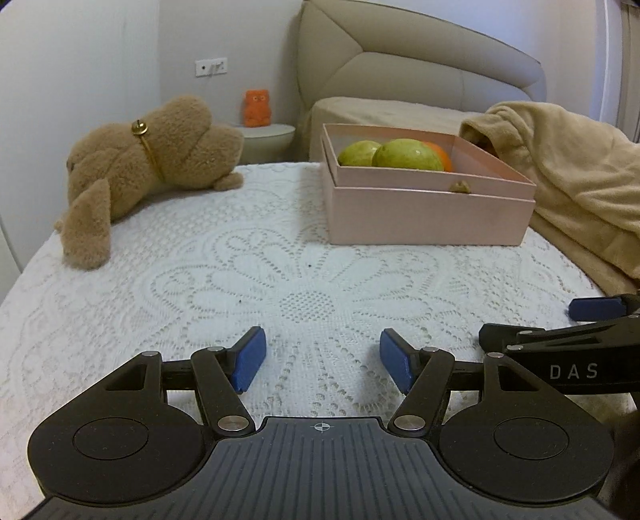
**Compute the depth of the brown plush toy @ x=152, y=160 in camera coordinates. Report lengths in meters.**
0.274 m.

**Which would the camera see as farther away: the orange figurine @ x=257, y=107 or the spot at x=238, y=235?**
The orange figurine @ x=257, y=107.

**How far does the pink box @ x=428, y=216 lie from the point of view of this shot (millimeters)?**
238 mm.

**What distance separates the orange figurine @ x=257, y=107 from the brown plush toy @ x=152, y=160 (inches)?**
51.6 in.

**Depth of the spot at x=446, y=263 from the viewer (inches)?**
9.2 in.

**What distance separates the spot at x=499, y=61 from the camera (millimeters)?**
1278 mm.

